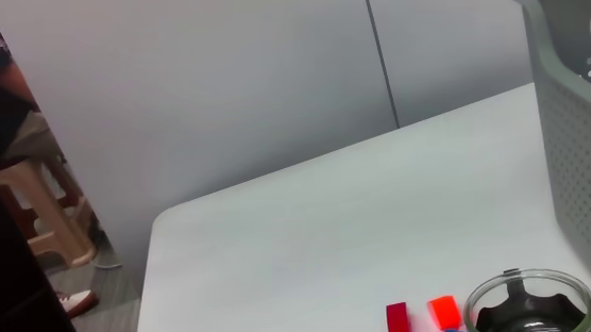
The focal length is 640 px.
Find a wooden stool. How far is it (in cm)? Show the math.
Location: (67, 239)
Edge pixels: (18, 158), (83, 264)
Size in the image = sqrt((83 - 18)**2 + (264 - 158)**2) = 124 px
Physical size ~ 37.6 cm
Distance from the camera = focal length * physical size / size in the image = 640 * 37.6 / 124 = 194.1 cm
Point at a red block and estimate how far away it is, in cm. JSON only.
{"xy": [398, 316], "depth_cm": 46.9}
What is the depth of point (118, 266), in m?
2.001
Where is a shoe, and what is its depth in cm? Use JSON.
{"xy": [77, 303], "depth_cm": 181.9}
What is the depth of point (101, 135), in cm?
74.8
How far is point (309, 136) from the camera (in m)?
0.810
